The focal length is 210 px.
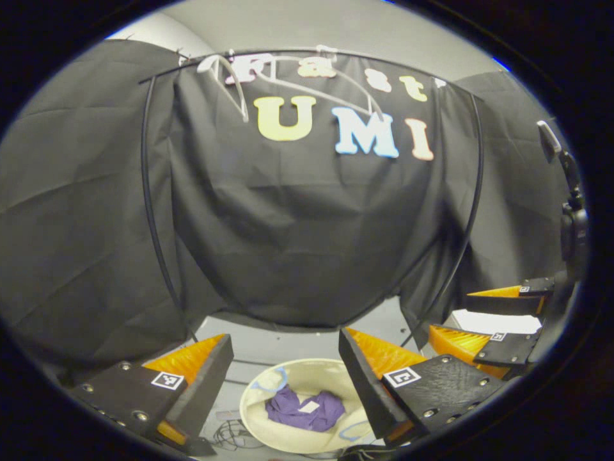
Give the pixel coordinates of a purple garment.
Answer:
[306,412]

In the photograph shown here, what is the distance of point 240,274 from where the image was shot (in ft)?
3.426

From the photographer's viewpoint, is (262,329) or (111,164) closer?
(111,164)

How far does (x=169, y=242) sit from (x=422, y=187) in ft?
4.565

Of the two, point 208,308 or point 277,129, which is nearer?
point 277,129

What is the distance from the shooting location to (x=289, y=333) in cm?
104.7

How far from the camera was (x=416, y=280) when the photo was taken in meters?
1.214

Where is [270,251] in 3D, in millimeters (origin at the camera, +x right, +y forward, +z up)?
(-178, 1000, -118)

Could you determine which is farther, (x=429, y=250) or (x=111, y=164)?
(x=429, y=250)

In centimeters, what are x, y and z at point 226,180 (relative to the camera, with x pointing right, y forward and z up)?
(-39.3, 93.3, 28.4)

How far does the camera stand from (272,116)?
90.0 cm

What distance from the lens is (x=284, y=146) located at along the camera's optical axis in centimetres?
89.5

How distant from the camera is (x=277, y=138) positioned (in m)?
0.916

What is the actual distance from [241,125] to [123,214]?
0.802 meters

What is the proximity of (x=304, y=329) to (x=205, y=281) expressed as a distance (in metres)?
0.679

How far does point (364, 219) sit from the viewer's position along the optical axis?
3.149 feet

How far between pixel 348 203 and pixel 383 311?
2.997 ft

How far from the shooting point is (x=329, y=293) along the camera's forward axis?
3.620 feet
